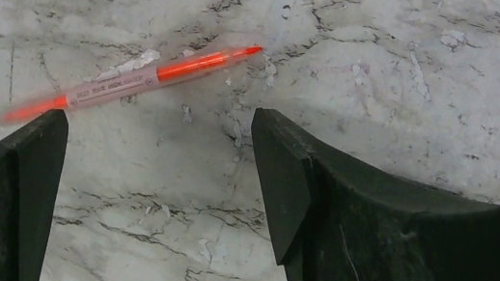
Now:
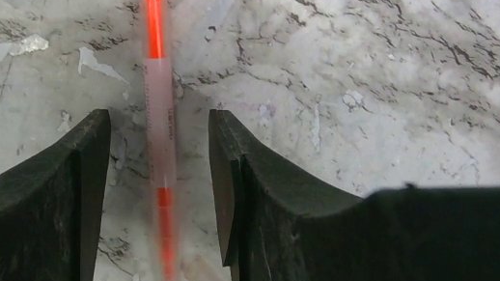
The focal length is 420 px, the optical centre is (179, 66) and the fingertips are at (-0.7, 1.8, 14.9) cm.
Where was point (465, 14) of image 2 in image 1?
out of view
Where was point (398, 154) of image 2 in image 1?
out of view
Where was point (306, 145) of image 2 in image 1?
[413, 95]
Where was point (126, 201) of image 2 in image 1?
[252, 175]
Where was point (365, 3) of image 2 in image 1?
out of view
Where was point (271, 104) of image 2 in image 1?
[363, 62]
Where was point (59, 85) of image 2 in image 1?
[175, 84]
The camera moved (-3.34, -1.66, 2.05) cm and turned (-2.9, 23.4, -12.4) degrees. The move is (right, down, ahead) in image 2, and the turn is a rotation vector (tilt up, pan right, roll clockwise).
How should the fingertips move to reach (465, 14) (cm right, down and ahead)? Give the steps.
Same point in image 1: out of view, so can't triangulate
Estimated depth ≈ 15.5 cm
Right of the camera = (x - centre x) * depth / focal length = (465 - 179) * 15.5 / 420 = 10.6 cm
Down from the camera = (y - centre y) * depth / focal length = (14 - 66) * 15.5 / 420 = -1.9 cm
Offset = (right, down, depth) - fingertips = (10.6, -1.9, 15.5) - (-0.7, 1.8, 14.9) = (11.3, -3.7, 0.6) cm
Between the fingers? no
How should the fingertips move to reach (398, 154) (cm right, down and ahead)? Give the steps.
Same point in image 1: out of view, so can't triangulate
Estimated depth ≈ 16.6 cm
Right of the camera = (x - centre x) * depth / focal length = (398 - 179) * 16.6 / 420 = 8.7 cm
Down from the camera = (y - centre y) * depth / focal length = (154 - 66) * 16.6 / 420 = 3.5 cm
Offset = (right, down, depth) - fingertips = (8.7, 3.5, 16.6) - (-0.7, 1.8, 14.9) = (9.4, 1.7, 1.7) cm
Between the fingers? no
